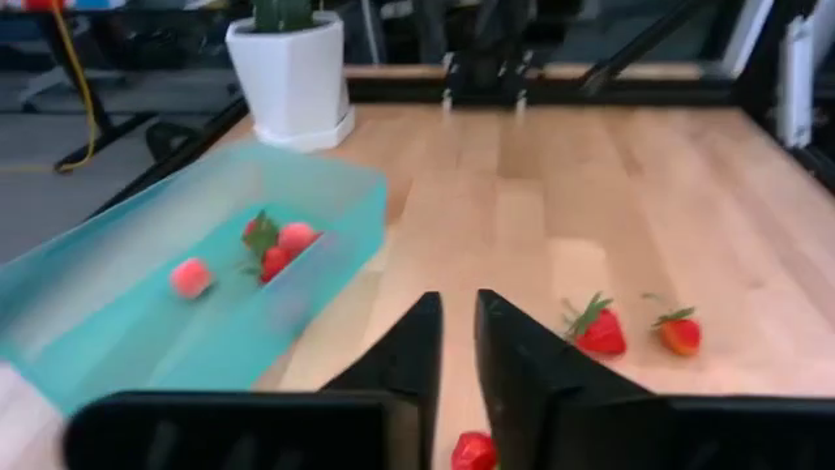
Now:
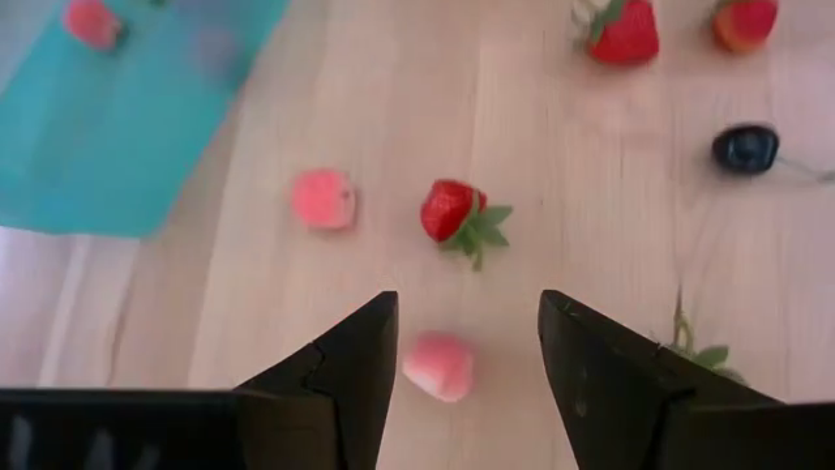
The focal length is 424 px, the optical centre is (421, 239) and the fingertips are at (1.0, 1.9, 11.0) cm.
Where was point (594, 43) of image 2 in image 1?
[579, 336]
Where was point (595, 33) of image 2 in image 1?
[580, 330]
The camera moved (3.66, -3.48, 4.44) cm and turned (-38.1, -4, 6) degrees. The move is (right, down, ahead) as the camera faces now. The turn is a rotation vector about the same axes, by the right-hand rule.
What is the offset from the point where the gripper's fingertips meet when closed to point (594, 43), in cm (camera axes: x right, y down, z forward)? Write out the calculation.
Match in image 1: (579, 336)
Lens distortion: small
With the camera's turn undone = (579, 336) rotated by (38.1, 4, -6) degrees = (625, 16)
Disparity in x = 625 - 594 = 31 px
Pixels from centre = 625 - 421 = 204 px
Depth = (focal length * move right - pixels from centre * move ahead) / disparity = (424 * 3.66 - 204 * 4.44) / 31 = (1551.84 - 905.76) / 31 = 646.08 / 31 = 20.8 cm
Right of the camera = (x - centre x) * depth / focal length = (594 - 421) * 20.8 / 424 = 8.5 cm
Down from the camera = (y - centre y) * depth / focal length = (43 - 239) * 20.8 / 424 = -9.6 cm
From the fingertips = (right, down, depth) - fingertips = (8.5, -9.6, 20.8) - (1.0, 1.9, 11.0) = (7.5, -11.5, 9.8) cm
Is that point where the fingertips would close? no
